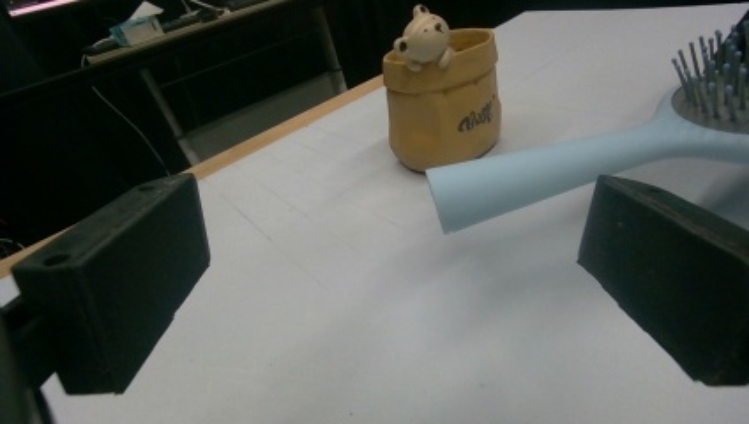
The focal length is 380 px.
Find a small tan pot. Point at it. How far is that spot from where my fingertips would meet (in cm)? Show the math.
Where the fingertips would meet: at (392, 196), depth ~ 10.8 cm
Small tan pot: at (444, 101), depth ~ 24.0 cm
Ahead = object depth - fingertip depth = 24.0 - 10.8 = 13.2 cm
Right of the fingertips ~ 3.9 cm
Down from the fingertips ~ -6.5 cm
Total distance = sqrt(ahead**2 + right**2 + down**2) = sqrt(13.2**2 + 3.9**2 + (-6.5)**2) = 15.2 cm
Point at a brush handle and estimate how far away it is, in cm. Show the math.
Pixel: (484, 188)
Edge pixels: (433, 193), (706, 129)
Span in the image = sqrt((706 - 433)**2 + (193 - 129)**2) = 280 px
True span ~ 11.0 cm
Depth = focal length * true span / span in the image = 380 * 11.0 / 280 = 14.9 cm
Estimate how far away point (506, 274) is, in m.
0.186
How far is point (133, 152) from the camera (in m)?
1.429
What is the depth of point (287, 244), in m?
0.249
